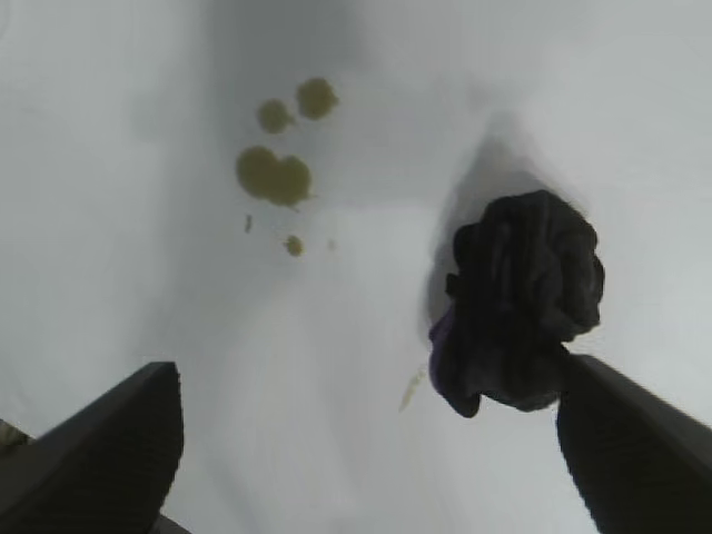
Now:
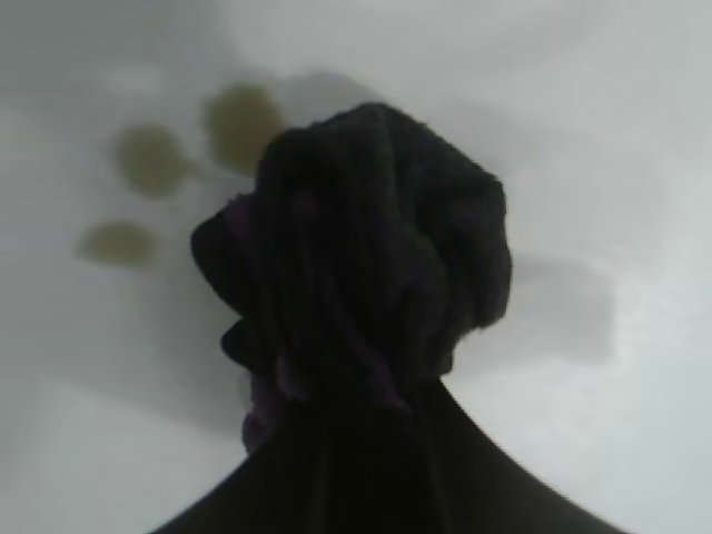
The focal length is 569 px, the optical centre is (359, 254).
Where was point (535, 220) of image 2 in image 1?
[463, 142]
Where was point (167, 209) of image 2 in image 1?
[286, 145]
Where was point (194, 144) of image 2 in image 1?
[297, 112]
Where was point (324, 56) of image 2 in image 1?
[354, 65]
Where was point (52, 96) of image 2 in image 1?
[237, 94]
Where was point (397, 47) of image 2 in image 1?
[388, 58]
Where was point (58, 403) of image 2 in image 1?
[239, 242]
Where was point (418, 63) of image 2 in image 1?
[398, 65]
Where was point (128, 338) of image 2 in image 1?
[270, 210]
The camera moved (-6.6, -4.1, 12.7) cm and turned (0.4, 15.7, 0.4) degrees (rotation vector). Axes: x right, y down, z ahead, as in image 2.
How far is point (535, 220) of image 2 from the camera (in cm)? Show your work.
Same point in image 1: (463, 142)
Lens distortion: small
Corrected for the turn = (463, 142) rotated by (-0.4, -15.7, -0.4) degrees = (305, 147)
Parallax in x = 305 - 535 = -230 px
Pixels from centre = 305 - 359 = -54 px
Depth = (focal length * move right - pixels from centre * move ahead) / parallax = (569 * (-6.6) - (-54) * 12.7) / (-230) = (-3755.4 - (-685.8)) / (-230) = -3069.6 / (-230) = 13.3 cm
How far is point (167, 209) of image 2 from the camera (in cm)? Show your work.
Same point in image 1: (286, 145)
Lens distortion: small
Corrected for the turn = (286, 145) rotated by (-0.4, -15.7, -0.4) degrees = (117, 142)
Parallax in y = 142 - 209 = -67 px
Pixels from centre = 142 - 254 = -112 px
Depth = (focal length * move down - pixels from centre * move ahead) / parallax = (569 * (-4.1) - (-112) * 12.7) / (-67) = (-2332.9 - (-1422.4)) / (-67) = -910.5 / (-67) = 13.6 cm
